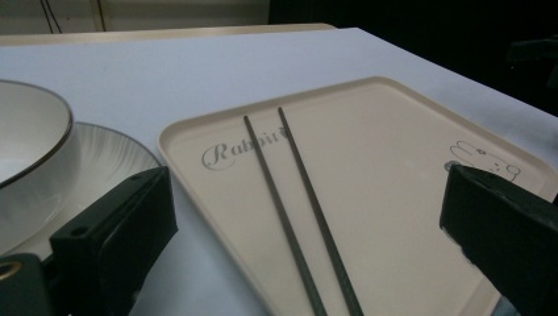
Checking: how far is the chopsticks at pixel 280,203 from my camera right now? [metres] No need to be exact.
It's 0.23 m away.
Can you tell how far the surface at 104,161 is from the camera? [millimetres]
It's about 209 mm away.
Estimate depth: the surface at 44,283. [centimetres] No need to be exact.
That's 5 cm.
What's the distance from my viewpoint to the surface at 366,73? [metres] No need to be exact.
The surface at 366,73 sits about 0.49 m away.
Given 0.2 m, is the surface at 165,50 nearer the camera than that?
no
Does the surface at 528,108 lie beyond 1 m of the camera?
no
